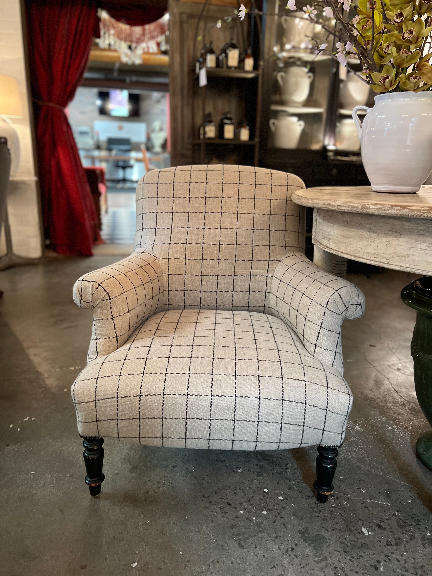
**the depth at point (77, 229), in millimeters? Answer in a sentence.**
The camera sees point (77, 229) at a depth of 3869 mm.

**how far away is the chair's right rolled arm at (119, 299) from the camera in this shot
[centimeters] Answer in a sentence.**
From where the picture was taken, the chair's right rolled arm at (119, 299) is about 139.1 cm away.

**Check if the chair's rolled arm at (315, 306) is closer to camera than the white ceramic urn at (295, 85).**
yes

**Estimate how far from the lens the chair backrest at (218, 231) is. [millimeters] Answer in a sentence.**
The z-distance from the camera to the chair backrest at (218, 231) is 1706 mm.

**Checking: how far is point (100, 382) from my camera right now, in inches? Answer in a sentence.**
Measured from the camera, point (100, 382) is 50.1 in away.

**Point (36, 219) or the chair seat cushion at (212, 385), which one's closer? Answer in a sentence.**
Of the chair seat cushion at (212, 385) and point (36, 219), the one in front from the camera's view is the chair seat cushion at (212, 385).

